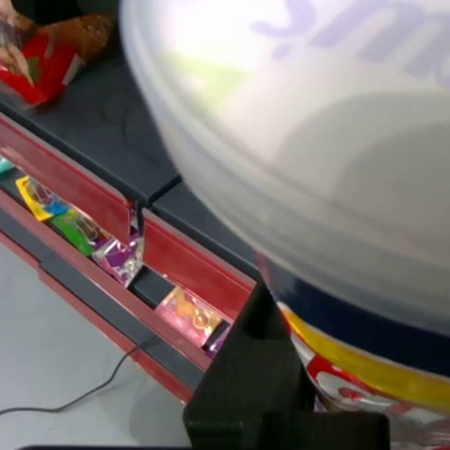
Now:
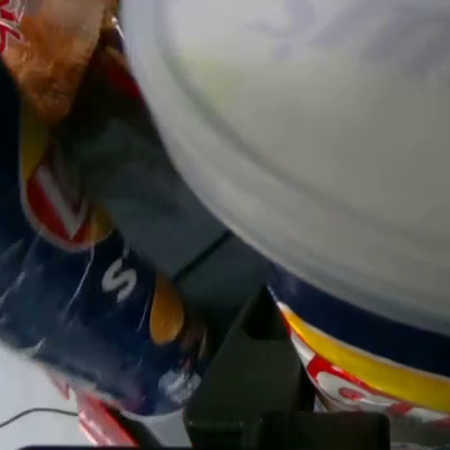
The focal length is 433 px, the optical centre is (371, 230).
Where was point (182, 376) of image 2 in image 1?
hidden
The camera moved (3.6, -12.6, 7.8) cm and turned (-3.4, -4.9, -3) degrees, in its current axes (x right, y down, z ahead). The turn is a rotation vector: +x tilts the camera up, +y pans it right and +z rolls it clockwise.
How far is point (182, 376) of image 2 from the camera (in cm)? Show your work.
Match in image 1: hidden, so can't triangulate
Depth ≈ 21.7 cm
